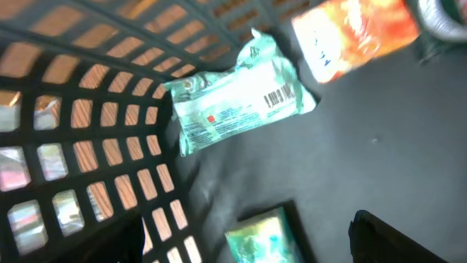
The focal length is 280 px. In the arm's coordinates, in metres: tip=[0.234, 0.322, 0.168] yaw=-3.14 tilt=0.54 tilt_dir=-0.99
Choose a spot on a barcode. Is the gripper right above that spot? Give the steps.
Barcode: pixel (281, 95)
Going straight down, the gripper lands at: (297, 167)
Offset right in the image ≈ -0.011 m
Offset up in the image ≈ 0.059 m
Image right, in the arm's axes = (cos(yaw), sin(yaw)) = (cos(-3.14), sin(-3.14)) = (-1.000, -0.002)
Image up, in the arm's axes = (-sin(yaw), cos(yaw)) = (0.002, -1.000)
Move = offset right × image right + offset up × image up = -0.011 × (-1.000, -0.002) + 0.059 × (0.002, -1.000) = (0.011, -0.059) m
Goal = tip + move = (0.234, 0.322) + (0.011, -0.059) = (0.245, 0.263) m
Distance to move = √(0.011² + (-0.059)²) = 0.060 m
Lined up (within 0.02 m)? 0.060 ≥ 0.02, so no
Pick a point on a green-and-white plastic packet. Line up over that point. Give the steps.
Green-and-white plastic packet: pixel (230, 102)
Going straight down, the gripper lands at: (297, 167)
Offset right in the image ≈ -0.051 m
Offset up in the image ≈ 0.054 m
Image right, in the arm's axes = (cos(yaw), sin(yaw)) = (cos(-3.14), sin(-3.14)) = (-1.000, -0.002)
Image up, in the arm's axes = (-sin(yaw), cos(yaw)) = (0.002, -1.000)
Move = offset right × image right + offset up × image up = -0.051 × (-1.000, -0.002) + 0.054 × (0.002, -1.000) = (0.051, -0.054) m
Goal = tip + move = (0.234, 0.322) + (0.051, -0.054) = (0.285, 0.268) m
Distance to move = √(0.051² + (-0.054)²) = 0.074 m
Lined up before the move (within 0.02 m)? 0.074 ≥ 0.02, so no
